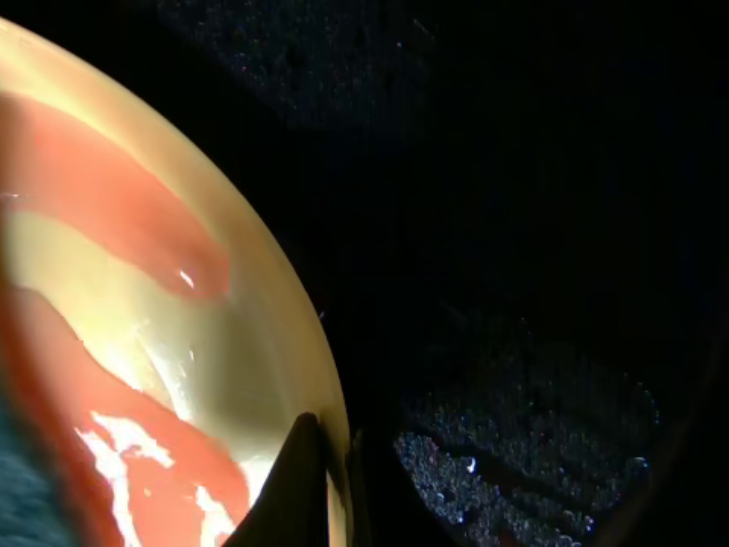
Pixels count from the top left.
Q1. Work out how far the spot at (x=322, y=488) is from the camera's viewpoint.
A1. 0.074 m.

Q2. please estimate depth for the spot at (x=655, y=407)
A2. 0.110 m.

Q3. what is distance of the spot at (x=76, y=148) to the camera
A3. 0.088 m.

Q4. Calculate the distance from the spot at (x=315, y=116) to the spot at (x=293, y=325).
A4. 0.040 m.

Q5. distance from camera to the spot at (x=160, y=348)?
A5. 0.095 m.

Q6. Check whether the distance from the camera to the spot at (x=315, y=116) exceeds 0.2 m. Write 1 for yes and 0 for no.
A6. 0

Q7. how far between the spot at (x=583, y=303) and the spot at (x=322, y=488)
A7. 0.065 m.

